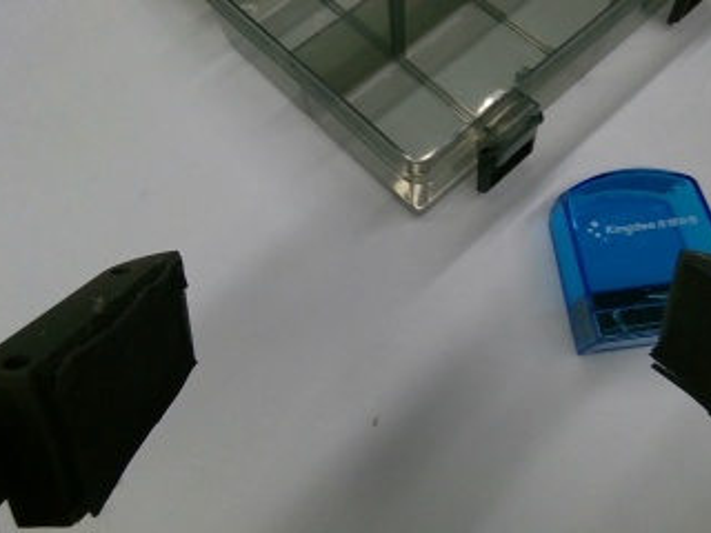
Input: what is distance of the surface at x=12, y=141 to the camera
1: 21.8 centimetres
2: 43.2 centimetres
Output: 1
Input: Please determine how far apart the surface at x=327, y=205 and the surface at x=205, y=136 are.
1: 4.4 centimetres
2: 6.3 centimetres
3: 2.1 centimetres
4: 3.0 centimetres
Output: 2
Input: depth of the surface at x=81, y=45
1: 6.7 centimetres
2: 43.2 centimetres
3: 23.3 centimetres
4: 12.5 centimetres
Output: 3
